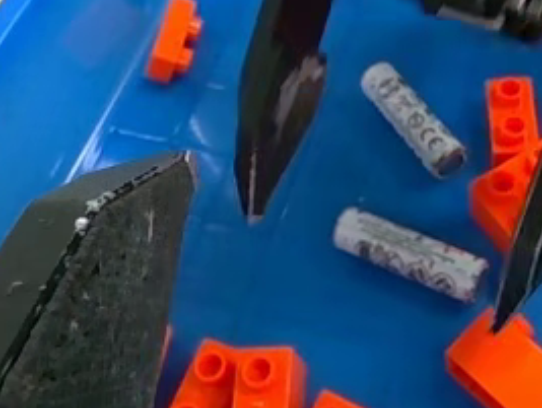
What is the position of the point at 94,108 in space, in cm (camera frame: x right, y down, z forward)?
(-6.2, -3.5, 29.6)

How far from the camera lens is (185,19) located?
30.0cm

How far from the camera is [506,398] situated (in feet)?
0.67

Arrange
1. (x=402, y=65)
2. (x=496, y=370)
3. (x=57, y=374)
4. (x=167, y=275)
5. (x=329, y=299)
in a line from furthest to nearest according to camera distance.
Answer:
(x=402, y=65)
(x=329, y=299)
(x=496, y=370)
(x=167, y=275)
(x=57, y=374)

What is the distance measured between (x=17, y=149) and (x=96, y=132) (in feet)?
0.12

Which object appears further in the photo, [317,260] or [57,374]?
[317,260]

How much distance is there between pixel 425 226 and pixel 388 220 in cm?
1.2

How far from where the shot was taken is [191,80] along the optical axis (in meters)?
0.30

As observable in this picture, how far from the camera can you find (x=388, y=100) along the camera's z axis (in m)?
0.26

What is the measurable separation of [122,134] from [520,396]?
0.543 feet

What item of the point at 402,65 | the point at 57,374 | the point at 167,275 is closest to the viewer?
the point at 57,374

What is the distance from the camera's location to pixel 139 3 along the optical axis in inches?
12.12

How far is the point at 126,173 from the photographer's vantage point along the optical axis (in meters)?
0.09

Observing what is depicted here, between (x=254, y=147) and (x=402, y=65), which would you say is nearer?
(x=254, y=147)

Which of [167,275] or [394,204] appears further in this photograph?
[394,204]

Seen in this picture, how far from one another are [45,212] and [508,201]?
175mm

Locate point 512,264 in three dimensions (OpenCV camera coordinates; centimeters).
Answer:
(5.7, 1.4, 18.6)

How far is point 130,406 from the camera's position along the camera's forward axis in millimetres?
86

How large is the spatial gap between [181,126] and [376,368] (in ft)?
0.37

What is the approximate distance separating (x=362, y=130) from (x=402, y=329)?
0.237ft

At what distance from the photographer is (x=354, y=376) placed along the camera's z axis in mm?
232

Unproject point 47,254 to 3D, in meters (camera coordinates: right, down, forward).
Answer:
(-0.019, 0.004, 0.074)

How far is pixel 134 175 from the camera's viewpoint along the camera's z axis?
0.09 metres
